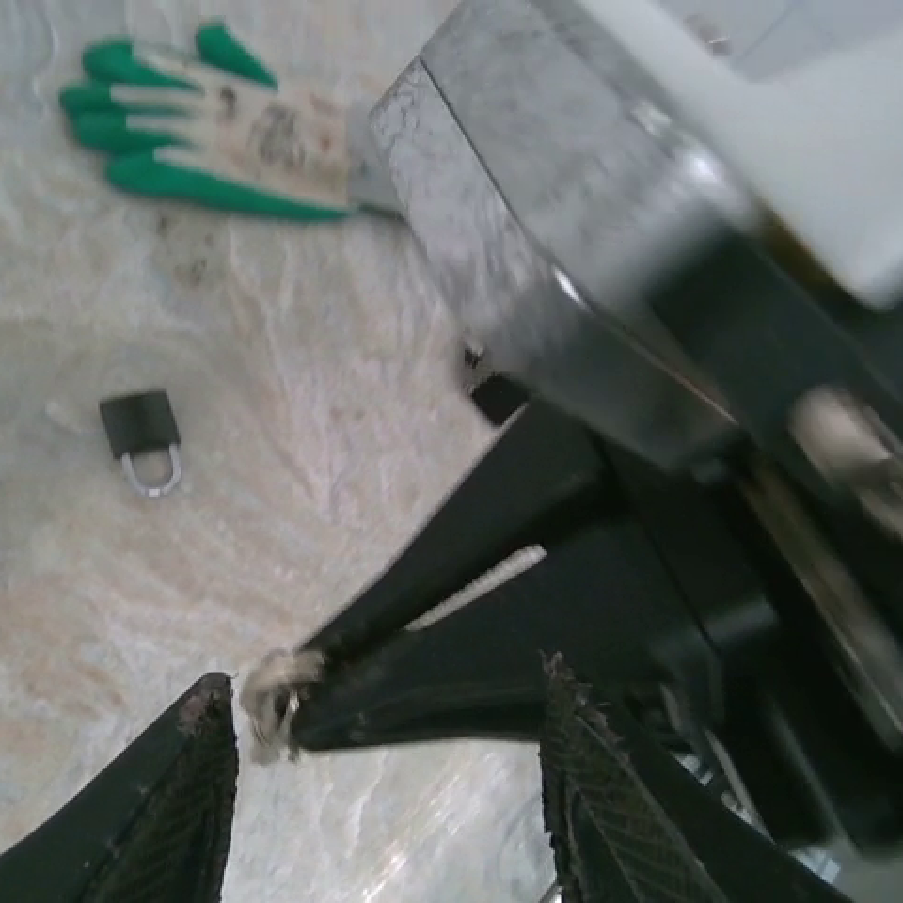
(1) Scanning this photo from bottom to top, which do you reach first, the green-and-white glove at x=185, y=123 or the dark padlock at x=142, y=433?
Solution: the dark padlock
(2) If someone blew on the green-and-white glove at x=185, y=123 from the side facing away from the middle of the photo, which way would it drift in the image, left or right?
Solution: right
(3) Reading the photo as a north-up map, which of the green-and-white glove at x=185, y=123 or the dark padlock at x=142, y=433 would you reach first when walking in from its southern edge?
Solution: the dark padlock
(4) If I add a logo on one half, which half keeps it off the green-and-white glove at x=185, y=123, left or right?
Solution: right
